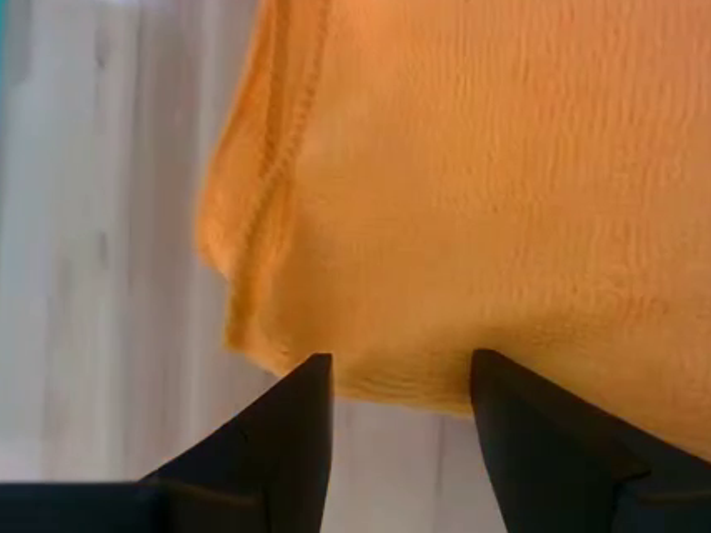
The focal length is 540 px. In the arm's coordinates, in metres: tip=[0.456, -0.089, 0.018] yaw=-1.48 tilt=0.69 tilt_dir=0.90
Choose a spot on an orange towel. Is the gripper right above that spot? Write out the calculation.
Orange towel: pixel (605, 157)
Going straight down, the gripper lands at: (450, 369)
Error right in the image ≈ 0.037 m
Error up in the image ≈ 0.047 m
Image right, in the arm's axes = (cos(yaw), sin(yaw)) = (cos(-1.48), sin(-1.48)) = (0.091, -0.996)
Image up, in the arm's axes = (-sin(yaw), cos(yaw)) = (0.996, 0.091)
Move = error right · image right + error up · image up = 0.037 · (0.091, -0.996) + 0.047 · (0.996, 0.091) = (0.050, -0.033) m
Target = tip + move = (0.456, -0.089) + (0.050, -0.033) = (0.506, -0.122) m
Length of the move = √(0.050² + (-0.033)²) = 0.060 m
Lined up (within 0.02 m)? 0.060 ≥ 0.02, so no
